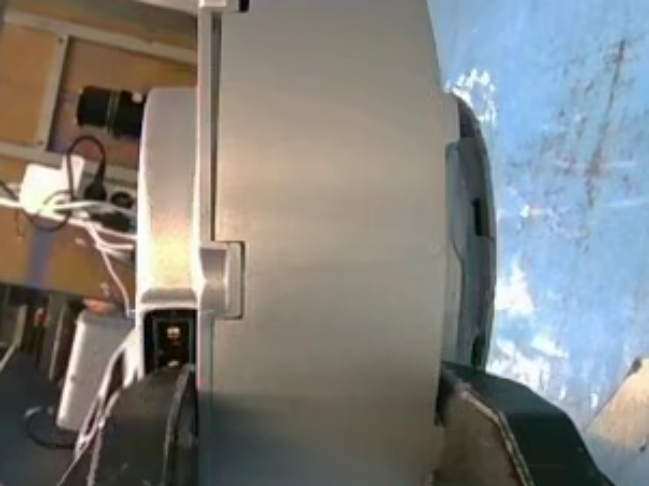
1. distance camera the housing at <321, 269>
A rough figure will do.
Approx. 0.09 metres.
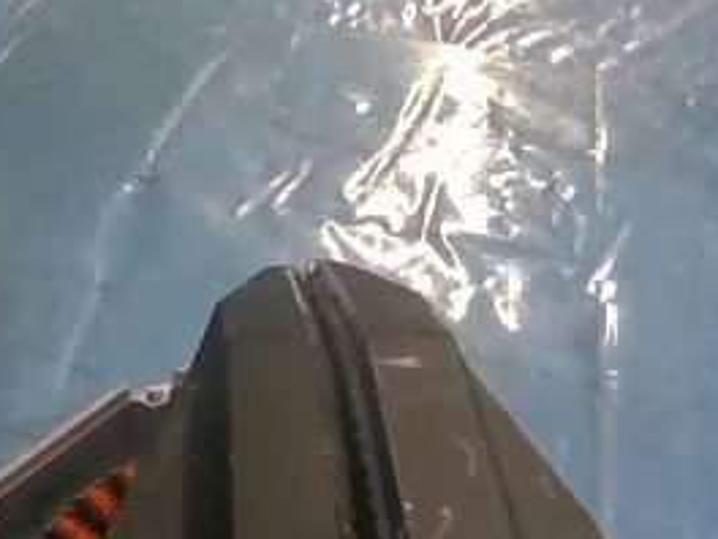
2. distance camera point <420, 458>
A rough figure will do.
Approx. 0.07 metres.
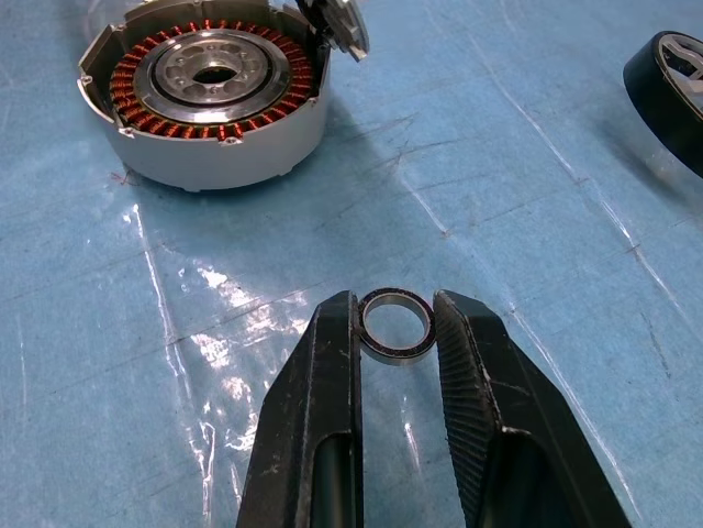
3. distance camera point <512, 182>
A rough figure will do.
Approx. 0.18 metres.
